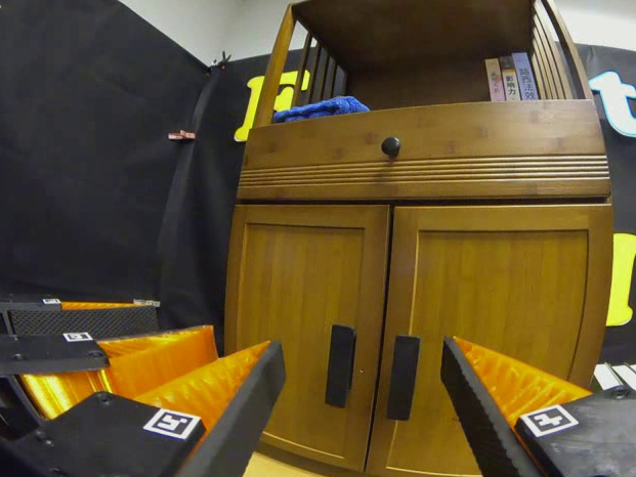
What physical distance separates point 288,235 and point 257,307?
0.144 m

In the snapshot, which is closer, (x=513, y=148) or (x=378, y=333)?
(x=513, y=148)

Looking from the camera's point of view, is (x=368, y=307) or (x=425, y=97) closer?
(x=368, y=307)

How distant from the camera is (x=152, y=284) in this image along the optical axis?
41.55 inches

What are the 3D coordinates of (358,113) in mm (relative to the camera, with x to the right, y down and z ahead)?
(59, -214, 459)

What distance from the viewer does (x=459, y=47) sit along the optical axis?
2.215 ft

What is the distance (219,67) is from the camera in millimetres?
1226

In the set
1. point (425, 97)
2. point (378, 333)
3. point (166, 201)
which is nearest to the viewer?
point (378, 333)

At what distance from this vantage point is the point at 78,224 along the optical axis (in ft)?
2.655

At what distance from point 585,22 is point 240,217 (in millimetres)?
1410

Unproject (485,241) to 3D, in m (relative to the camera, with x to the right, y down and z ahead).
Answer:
(0.197, 0.008, 0.352)

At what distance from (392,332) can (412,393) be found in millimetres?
97

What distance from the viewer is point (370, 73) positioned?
0.871m

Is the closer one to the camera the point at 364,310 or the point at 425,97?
the point at 364,310

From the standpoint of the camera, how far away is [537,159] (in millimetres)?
321

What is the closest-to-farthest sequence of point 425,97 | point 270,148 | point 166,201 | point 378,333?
point 378,333 < point 270,148 < point 425,97 < point 166,201

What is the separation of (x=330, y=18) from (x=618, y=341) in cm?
131.4

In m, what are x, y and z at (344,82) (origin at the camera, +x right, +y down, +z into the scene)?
(0.073, -0.545, 0.908)

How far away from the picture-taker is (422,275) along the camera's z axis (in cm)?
39.2

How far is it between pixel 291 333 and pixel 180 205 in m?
0.818

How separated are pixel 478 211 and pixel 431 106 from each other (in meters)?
0.181

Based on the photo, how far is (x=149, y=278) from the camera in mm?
1045

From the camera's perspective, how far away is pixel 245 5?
5.468 feet
